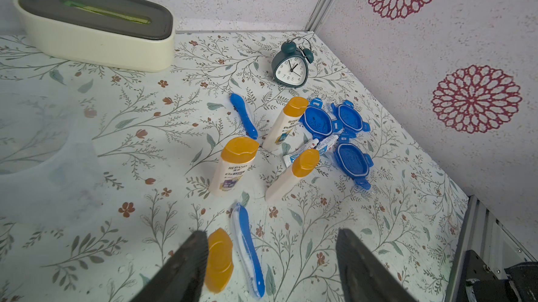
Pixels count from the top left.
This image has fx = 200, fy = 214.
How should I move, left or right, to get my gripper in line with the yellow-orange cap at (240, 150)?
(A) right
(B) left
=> B
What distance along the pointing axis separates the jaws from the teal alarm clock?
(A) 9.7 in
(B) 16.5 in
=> B
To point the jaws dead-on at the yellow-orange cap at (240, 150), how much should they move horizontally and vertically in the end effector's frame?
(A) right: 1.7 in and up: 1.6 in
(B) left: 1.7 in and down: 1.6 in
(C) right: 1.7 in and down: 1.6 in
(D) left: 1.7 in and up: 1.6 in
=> B
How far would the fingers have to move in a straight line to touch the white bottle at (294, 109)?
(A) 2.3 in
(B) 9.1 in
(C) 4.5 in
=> B
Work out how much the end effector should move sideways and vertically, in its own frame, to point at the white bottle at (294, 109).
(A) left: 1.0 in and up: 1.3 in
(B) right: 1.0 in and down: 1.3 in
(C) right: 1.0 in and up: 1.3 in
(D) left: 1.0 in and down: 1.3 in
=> B
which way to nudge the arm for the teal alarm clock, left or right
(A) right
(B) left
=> A
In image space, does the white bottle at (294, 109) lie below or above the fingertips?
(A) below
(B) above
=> B
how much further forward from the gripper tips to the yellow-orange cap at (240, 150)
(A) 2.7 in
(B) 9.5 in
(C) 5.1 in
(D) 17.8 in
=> C
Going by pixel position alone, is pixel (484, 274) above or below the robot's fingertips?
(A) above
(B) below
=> B
